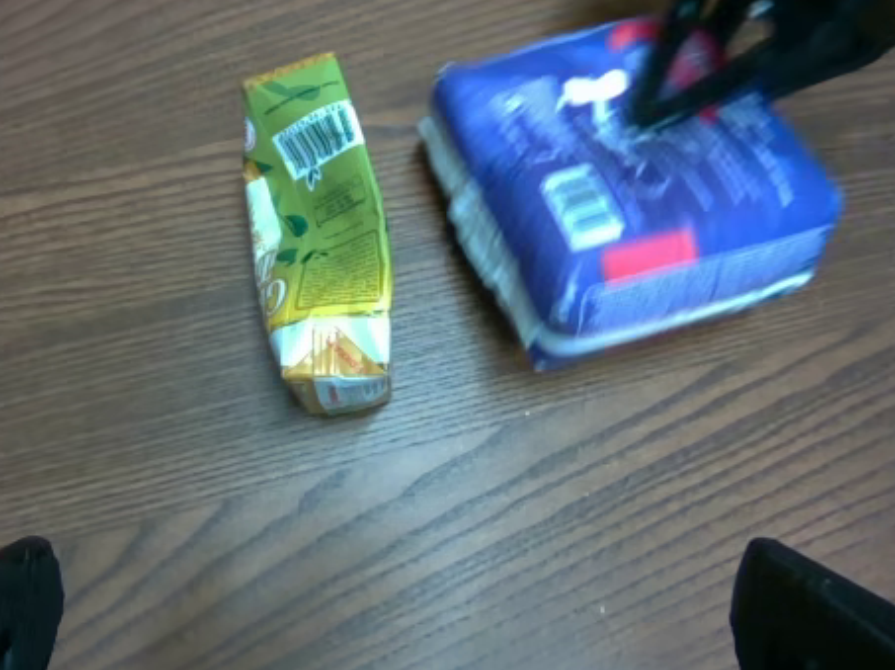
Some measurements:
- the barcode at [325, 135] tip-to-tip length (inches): 1.2
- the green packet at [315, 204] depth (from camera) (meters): 0.240
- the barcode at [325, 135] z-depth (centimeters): 24.0
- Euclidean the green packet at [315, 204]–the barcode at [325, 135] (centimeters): 2.6
